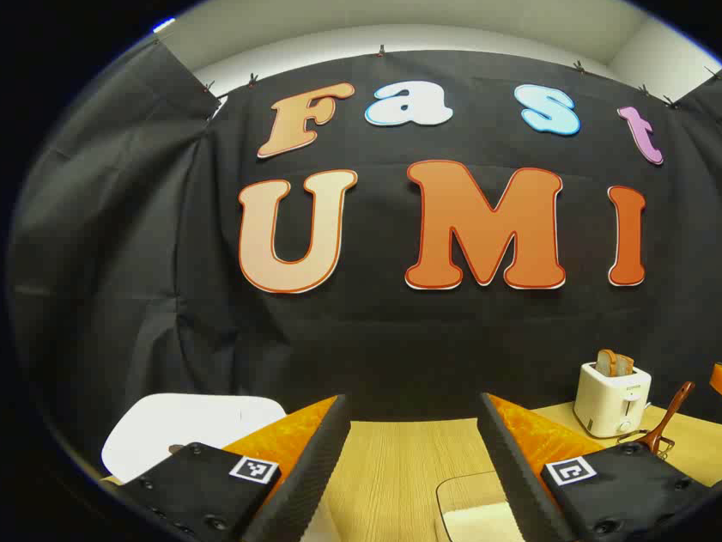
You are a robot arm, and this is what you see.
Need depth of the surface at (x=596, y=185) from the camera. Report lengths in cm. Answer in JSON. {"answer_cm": 45.9}
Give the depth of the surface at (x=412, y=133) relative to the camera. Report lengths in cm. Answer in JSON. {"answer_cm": 58.2}
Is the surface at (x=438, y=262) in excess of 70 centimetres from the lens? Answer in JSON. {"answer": false}
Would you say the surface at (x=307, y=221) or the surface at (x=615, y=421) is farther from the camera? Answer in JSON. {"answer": "surface at (x=307, y=221)"}
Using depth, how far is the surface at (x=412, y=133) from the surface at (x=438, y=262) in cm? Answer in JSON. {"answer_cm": 36.5}
